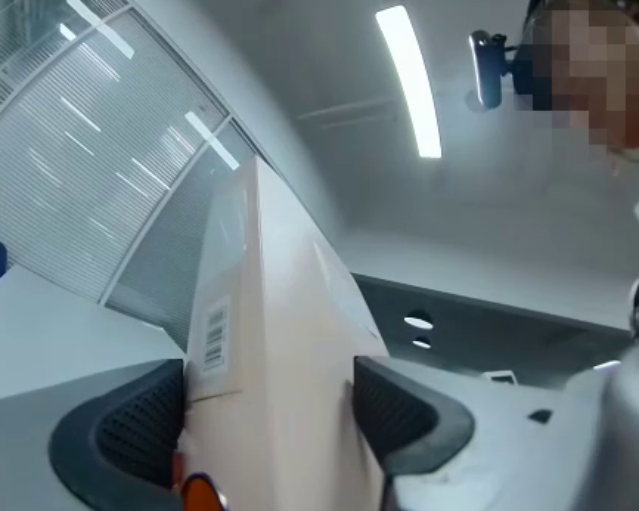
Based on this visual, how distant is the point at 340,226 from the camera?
3.013 metres

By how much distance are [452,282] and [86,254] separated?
299.3cm

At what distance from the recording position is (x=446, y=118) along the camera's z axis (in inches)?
76.21

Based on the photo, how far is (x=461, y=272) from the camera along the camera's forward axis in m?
2.260

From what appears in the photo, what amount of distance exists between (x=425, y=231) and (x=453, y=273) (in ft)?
2.052

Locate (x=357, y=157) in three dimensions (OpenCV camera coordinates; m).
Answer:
(0.554, -1.315, 2.914)

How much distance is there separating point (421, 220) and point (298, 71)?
219.7 centimetres

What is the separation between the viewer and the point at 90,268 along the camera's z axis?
2.662 ft

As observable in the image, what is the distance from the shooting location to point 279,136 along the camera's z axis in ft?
6.042

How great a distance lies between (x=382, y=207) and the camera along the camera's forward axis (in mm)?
3064

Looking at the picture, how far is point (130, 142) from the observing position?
87.7 cm

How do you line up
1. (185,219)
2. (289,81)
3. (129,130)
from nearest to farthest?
(129,130) → (185,219) → (289,81)

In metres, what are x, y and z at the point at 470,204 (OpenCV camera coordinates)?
(1.877, -0.596, 2.586)

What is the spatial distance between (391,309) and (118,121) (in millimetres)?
4853

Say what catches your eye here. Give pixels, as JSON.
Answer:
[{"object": "flat box", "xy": [273, 371]}]

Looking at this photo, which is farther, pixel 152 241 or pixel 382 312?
pixel 382 312

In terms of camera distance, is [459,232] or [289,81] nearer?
[289,81]

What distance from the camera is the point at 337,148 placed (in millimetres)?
2650
